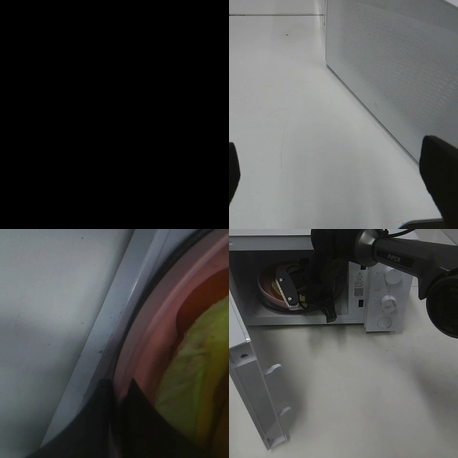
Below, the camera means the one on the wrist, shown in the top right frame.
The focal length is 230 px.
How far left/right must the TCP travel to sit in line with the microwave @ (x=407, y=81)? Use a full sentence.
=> The lateral shift required before the jaws line up with the microwave @ (x=407, y=81) is 0.113 m to the right.
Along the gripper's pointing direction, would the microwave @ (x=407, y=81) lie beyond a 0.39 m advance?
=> No.
